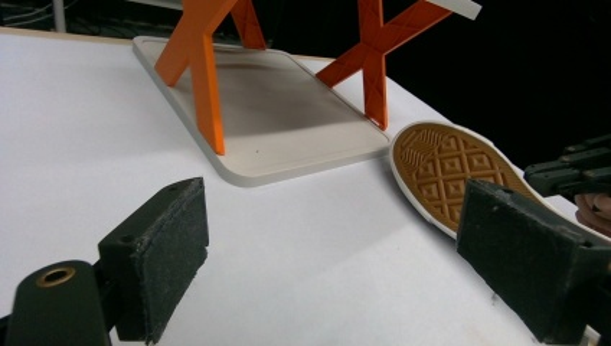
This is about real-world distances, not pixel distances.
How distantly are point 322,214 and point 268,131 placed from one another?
0.105m

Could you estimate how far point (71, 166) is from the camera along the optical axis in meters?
0.209

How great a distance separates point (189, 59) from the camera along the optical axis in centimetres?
25.8

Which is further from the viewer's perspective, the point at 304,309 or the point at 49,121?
the point at 49,121

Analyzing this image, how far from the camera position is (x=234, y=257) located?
200 mm

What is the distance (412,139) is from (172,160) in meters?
0.242

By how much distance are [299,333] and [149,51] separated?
1.108 feet

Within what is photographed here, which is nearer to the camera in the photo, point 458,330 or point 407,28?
point 458,330

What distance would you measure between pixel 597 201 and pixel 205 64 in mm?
375

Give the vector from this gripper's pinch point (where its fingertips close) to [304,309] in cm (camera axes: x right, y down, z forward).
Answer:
(-1.0, 7.5, 7.6)

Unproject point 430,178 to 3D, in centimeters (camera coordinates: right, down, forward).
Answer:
(12.5, 0.5, 31.3)

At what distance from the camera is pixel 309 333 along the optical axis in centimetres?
17.9

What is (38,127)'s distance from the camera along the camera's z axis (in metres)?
0.224

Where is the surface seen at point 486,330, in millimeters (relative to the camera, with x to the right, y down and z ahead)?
(132, 115, 227)

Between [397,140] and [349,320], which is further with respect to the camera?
[397,140]

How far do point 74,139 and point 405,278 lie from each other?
10.56 inches

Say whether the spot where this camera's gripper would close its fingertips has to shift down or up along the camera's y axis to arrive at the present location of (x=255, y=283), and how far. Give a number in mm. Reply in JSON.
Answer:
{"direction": "down", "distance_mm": 60}

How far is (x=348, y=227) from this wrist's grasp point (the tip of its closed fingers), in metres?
0.154

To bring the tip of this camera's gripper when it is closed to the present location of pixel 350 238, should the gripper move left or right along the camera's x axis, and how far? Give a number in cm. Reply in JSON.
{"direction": "right", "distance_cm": 2.7}

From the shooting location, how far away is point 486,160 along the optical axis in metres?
0.314

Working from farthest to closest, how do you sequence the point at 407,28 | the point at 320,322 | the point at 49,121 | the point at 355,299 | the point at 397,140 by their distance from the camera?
the point at 407,28 → the point at 397,140 → the point at 49,121 → the point at 355,299 → the point at 320,322

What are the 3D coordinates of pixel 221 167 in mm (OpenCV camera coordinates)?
(-67, -4, 250)

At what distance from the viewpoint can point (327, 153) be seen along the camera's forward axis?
32.1 cm

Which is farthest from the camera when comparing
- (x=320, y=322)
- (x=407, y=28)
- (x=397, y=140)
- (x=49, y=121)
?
(x=407, y=28)

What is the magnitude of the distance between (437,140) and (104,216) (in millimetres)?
308

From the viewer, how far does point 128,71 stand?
1.059 feet

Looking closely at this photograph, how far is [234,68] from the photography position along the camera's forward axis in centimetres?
39.8
